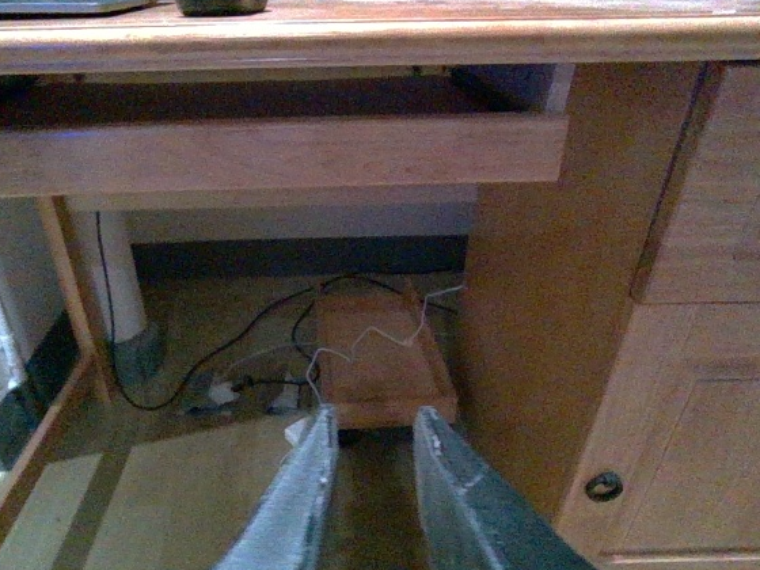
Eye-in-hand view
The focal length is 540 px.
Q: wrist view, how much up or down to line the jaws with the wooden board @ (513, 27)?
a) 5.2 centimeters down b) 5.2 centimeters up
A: b) 5.2 centimeters up
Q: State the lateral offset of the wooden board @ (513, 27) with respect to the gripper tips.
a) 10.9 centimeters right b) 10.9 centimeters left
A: a) 10.9 centimeters right
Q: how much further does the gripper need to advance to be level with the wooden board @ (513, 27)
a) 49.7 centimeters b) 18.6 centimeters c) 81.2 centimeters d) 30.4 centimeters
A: d) 30.4 centimeters
